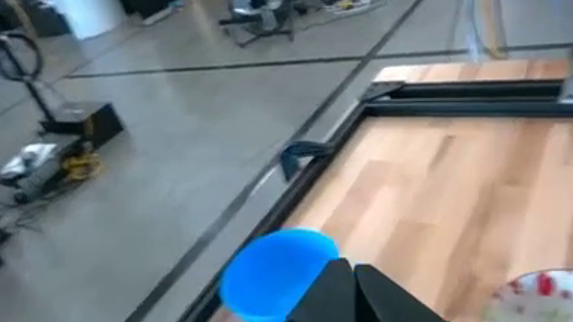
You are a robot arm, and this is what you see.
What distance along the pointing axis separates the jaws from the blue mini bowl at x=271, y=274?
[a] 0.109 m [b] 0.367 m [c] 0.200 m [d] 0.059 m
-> [b] 0.367 m
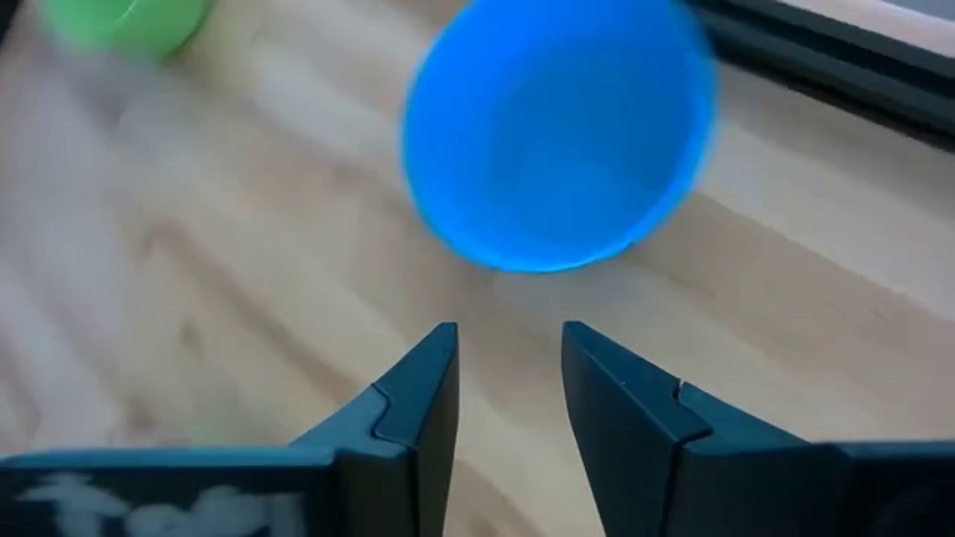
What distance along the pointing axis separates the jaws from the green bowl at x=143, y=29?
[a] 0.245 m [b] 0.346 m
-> [a] 0.245 m
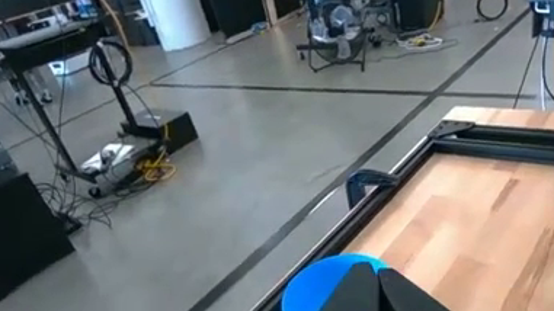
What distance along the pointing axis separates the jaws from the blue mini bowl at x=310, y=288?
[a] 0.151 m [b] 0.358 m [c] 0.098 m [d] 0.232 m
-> [b] 0.358 m
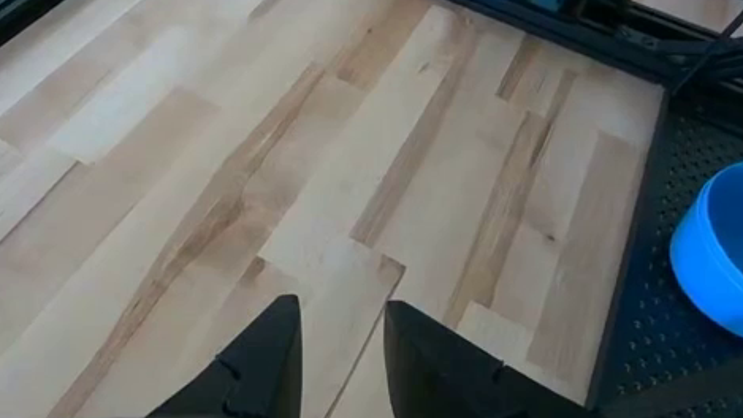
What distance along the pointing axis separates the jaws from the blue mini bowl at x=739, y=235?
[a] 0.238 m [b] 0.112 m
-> [a] 0.238 m
